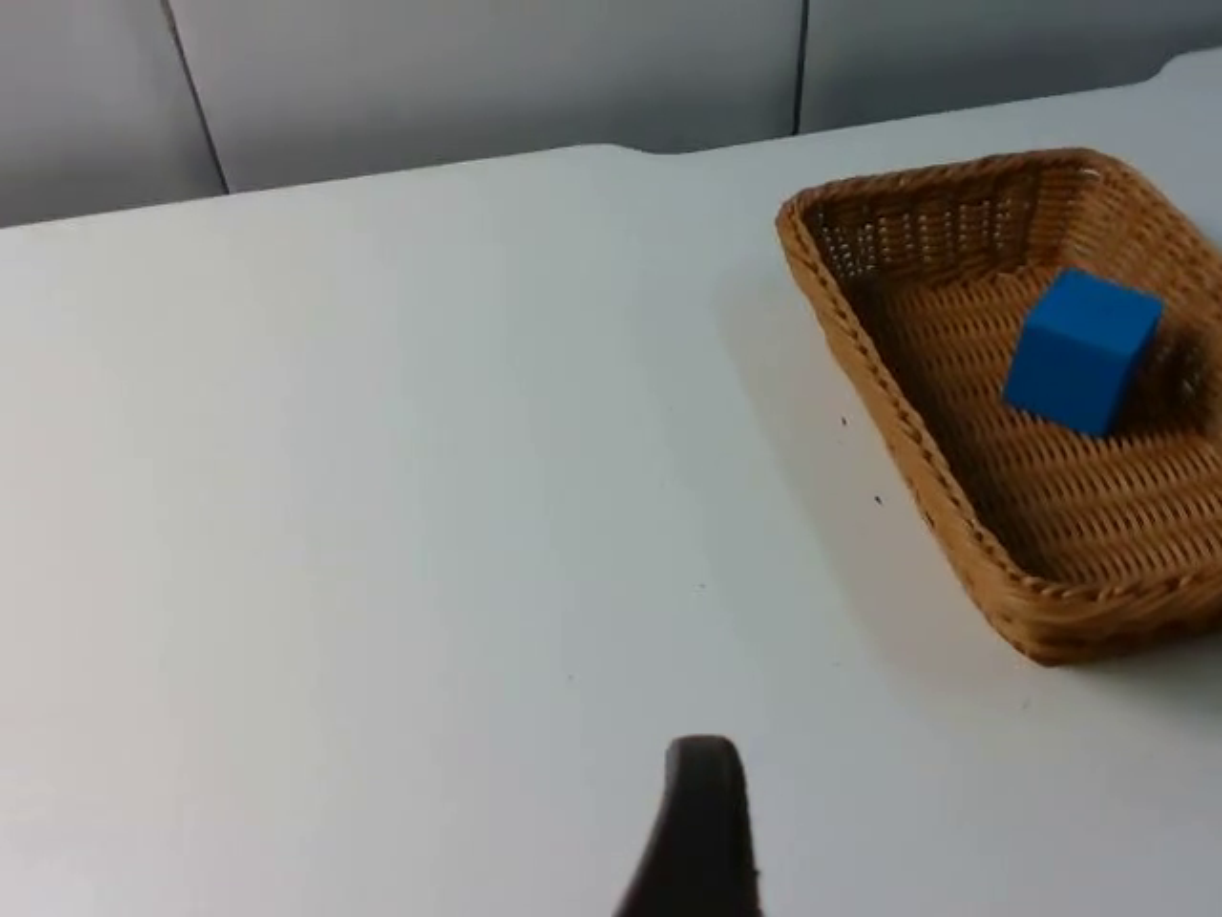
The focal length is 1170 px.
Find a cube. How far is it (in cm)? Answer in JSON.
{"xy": [1081, 350], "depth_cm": 53.6}
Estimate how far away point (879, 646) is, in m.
0.496
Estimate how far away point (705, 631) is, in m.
0.505
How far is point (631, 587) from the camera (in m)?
0.523
